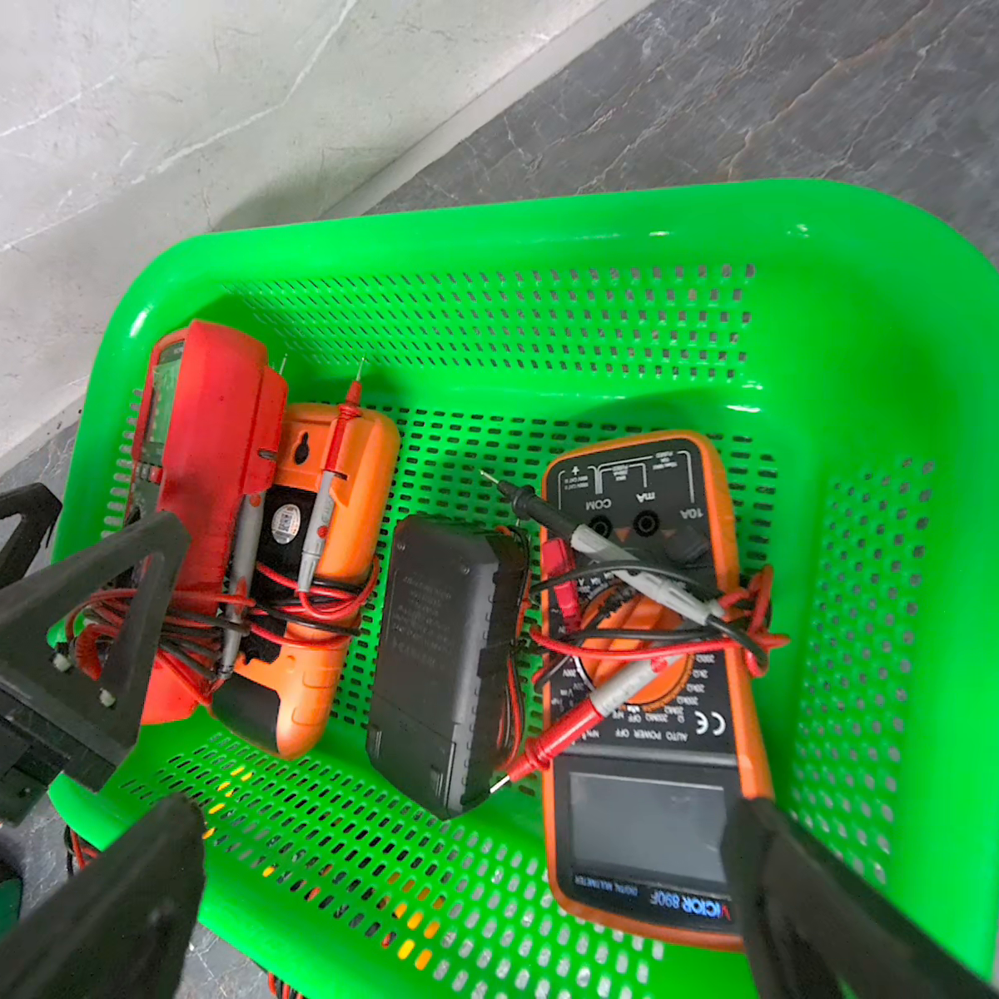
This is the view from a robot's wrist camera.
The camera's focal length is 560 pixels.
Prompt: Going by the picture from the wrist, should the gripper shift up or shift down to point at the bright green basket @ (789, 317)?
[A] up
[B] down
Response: A

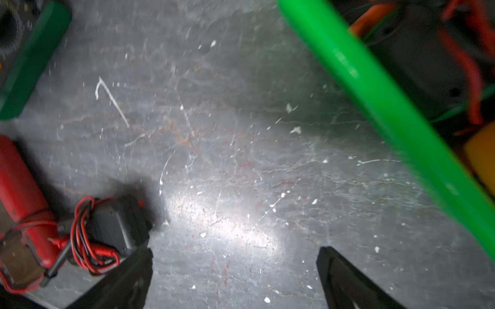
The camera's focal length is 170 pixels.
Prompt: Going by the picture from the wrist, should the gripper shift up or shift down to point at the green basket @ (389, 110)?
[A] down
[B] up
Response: B

